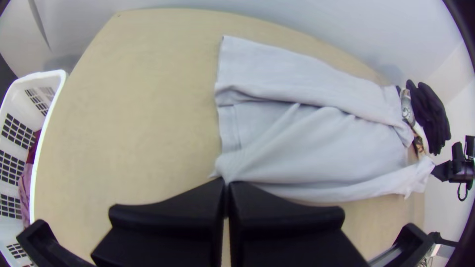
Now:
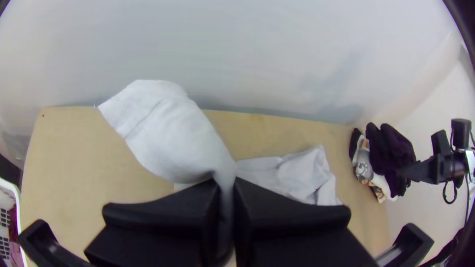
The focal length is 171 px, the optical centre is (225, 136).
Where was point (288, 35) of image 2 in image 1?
out of view
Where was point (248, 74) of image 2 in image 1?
[314, 5]
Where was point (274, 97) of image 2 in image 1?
[333, 32]
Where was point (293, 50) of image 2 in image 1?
out of view
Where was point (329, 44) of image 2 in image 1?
out of view
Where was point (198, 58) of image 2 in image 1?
out of view
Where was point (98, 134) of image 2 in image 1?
[186, 21]
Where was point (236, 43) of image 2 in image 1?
out of view
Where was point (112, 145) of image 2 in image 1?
[201, 28]
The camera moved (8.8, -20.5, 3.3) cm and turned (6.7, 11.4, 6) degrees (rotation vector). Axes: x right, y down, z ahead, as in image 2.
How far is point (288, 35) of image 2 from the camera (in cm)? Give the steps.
In image 1: out of view, so can't triangulate
Estimated depth ≈ 28.7 cm
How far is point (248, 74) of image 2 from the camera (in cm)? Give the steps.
In image 1: (314, 5)
Lens distortion: too large to triangulate
Estimated depth ≈ 37.0 cm
